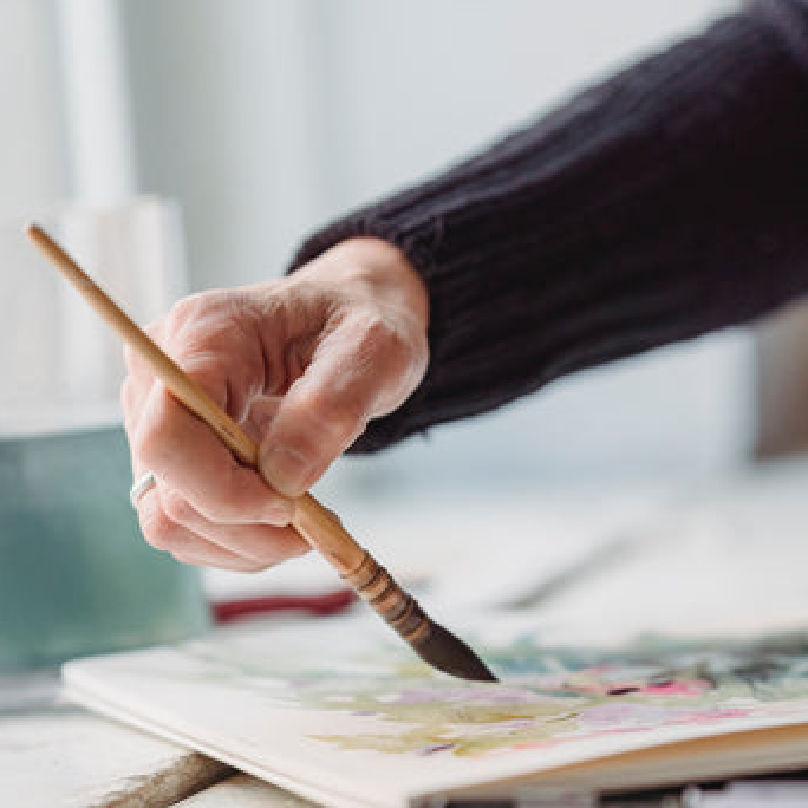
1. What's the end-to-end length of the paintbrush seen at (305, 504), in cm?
18.5 cm
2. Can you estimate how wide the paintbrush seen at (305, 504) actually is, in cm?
0.9 cm
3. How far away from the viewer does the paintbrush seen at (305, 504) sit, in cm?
76.9 cm
